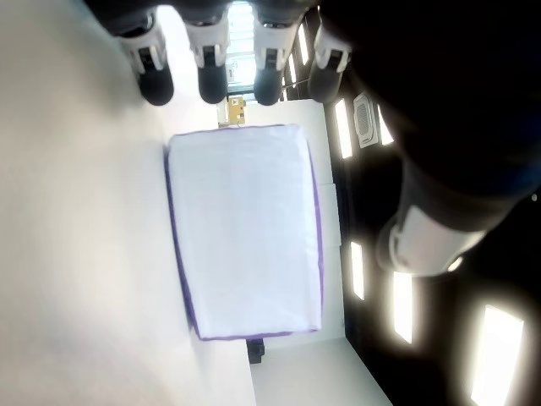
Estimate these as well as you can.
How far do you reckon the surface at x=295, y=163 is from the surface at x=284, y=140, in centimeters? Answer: Best guess: 1.1 centimeters.
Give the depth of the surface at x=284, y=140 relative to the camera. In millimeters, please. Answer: It's roughly 152 millimeters from the lens.
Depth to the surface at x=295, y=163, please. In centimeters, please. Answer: 15.5 centimeters from the camera.
